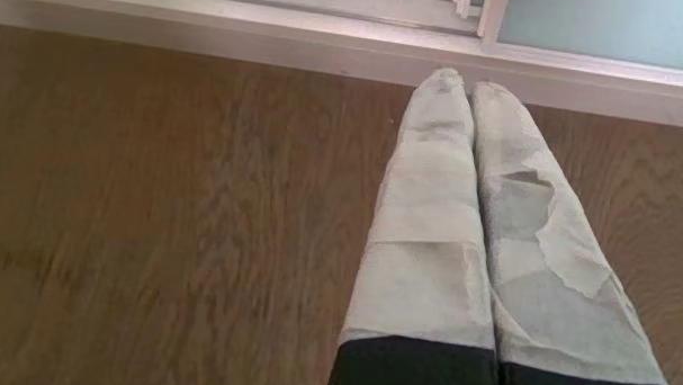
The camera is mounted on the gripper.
Operator: camera to the spot at (622,203) distance pls
Use mm. Answer in JSON.
Robot: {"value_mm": 692}
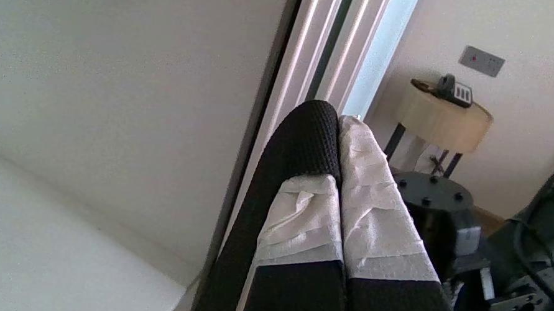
Operator: camera to the spot at (467,85) distance pls
Use mm. Answer in JSON.
Robot: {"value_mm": 1974}
